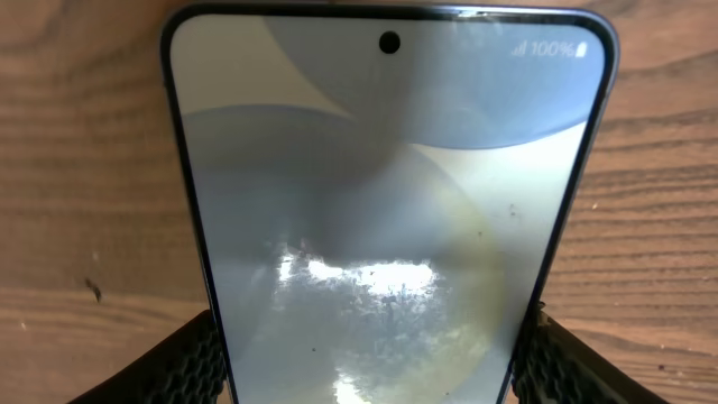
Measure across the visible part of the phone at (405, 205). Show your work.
Actual size ≈ 7.5 cm
Endpoints: (190, 203), (568, 207)
Size in the image = √((568 - 190)² + (207 - 203)²) = 378 px
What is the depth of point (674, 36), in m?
0.102
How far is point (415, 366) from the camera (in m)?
0.092
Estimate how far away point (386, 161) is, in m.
0.067
